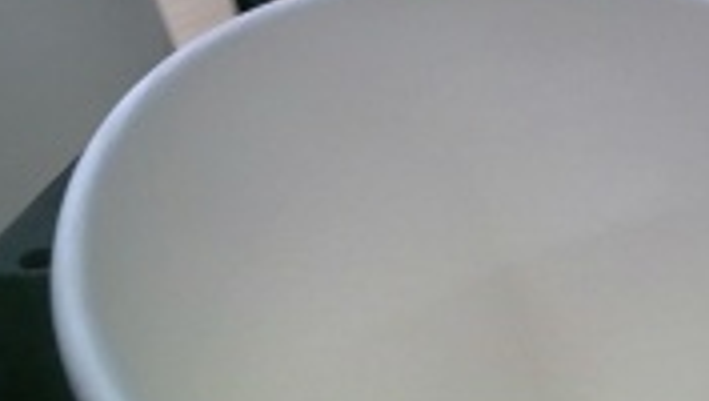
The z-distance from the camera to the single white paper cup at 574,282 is 114 millimeters.
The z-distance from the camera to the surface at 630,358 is 113 millimeters.
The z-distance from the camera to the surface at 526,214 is 110 millimeters.
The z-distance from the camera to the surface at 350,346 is 113 millimeters.
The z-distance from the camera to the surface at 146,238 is 81 millimeters.
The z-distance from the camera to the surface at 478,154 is 105 millimeters.
